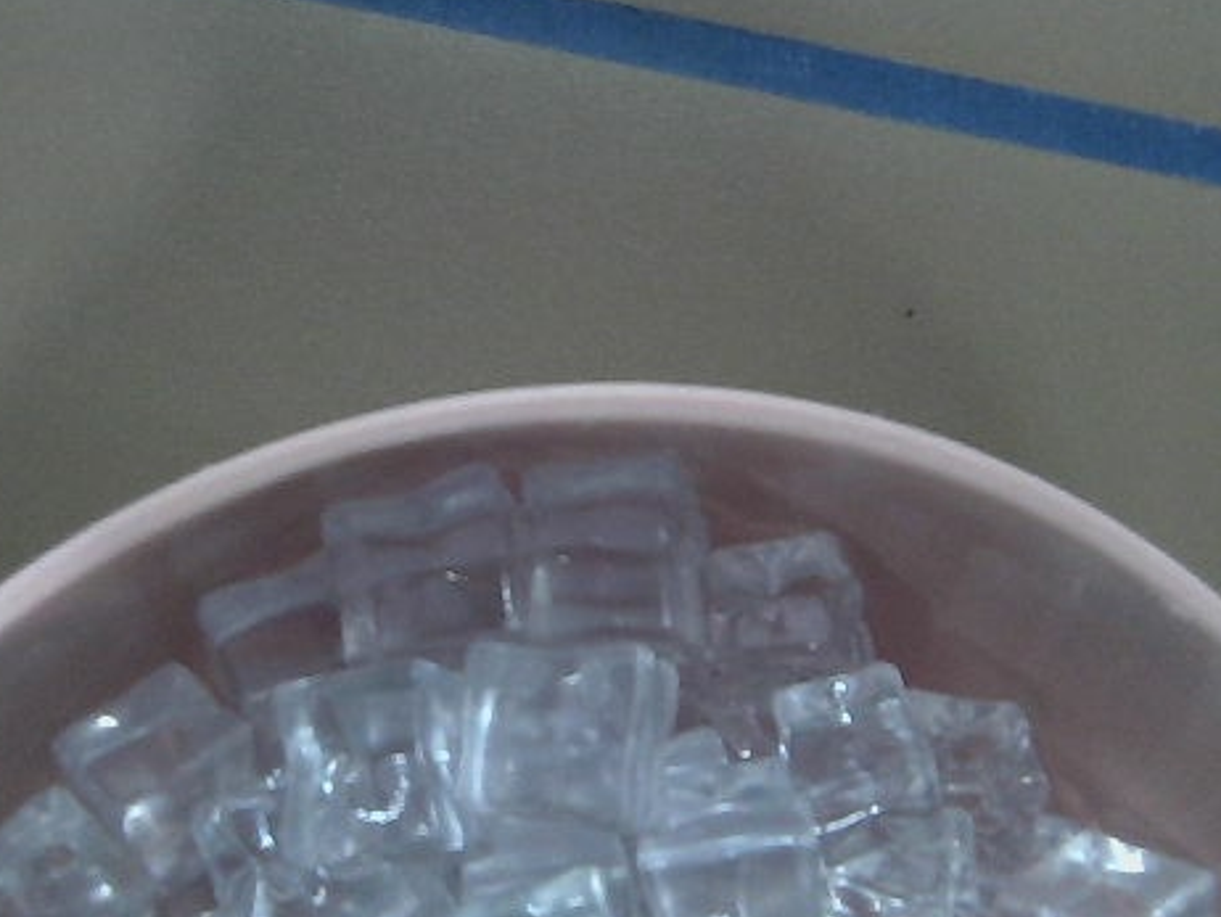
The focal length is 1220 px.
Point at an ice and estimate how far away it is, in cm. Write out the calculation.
Pixel: (159, 749)
Opposite edges: (109, 825), (225, 713)
Span in pixels = √((225 − 109)² + (825 − 713)²) = 161 px
Real span ≈ 2.2 cm
Distance = focal length × real span ÷ span in pixels = 1220 × 2.2 ÷ 161 = 16.7 cm
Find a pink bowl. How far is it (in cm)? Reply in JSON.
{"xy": [1010, 590], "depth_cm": 14.7}
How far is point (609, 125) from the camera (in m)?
0.21
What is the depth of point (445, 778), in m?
0.15
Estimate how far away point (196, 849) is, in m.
0.17
